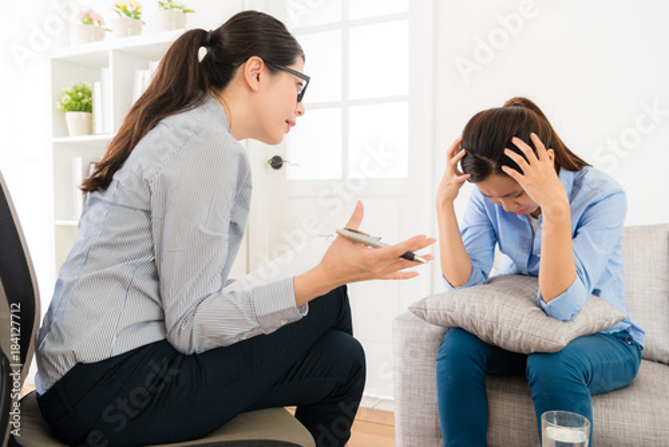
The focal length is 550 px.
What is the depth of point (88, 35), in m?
2.58
